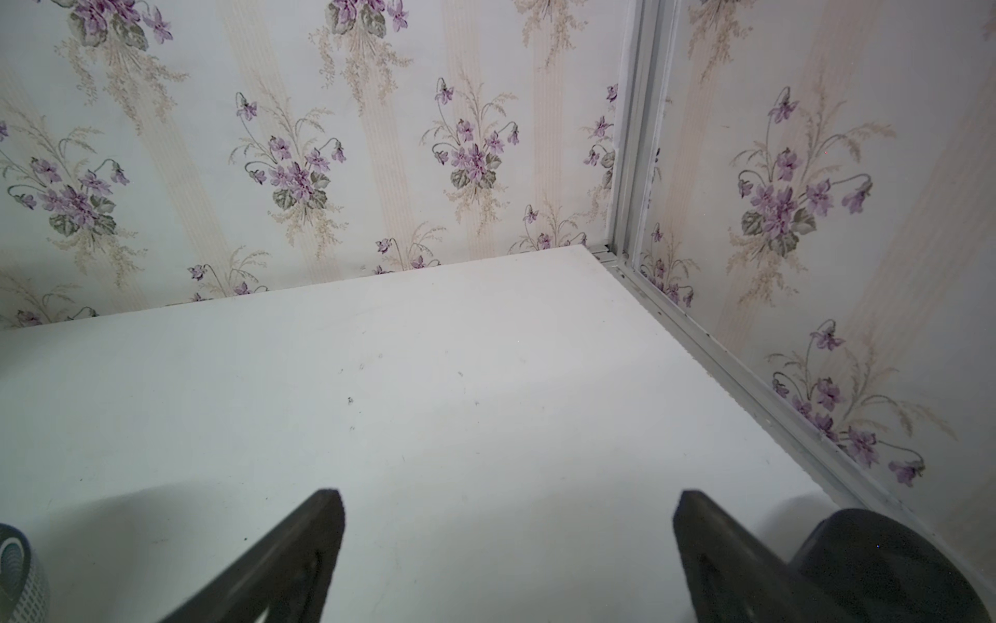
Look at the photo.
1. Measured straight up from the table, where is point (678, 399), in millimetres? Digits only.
0
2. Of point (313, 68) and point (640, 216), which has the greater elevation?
point (313, 68)
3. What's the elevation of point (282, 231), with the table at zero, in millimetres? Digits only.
56
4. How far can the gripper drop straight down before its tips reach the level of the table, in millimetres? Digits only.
114
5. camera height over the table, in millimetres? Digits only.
208
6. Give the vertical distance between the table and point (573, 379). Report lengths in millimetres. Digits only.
0
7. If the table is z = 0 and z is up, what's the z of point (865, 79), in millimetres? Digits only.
191
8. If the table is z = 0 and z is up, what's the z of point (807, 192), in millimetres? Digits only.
115
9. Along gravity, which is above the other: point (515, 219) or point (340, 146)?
point (340, 146)
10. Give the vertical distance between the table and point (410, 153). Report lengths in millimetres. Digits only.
130
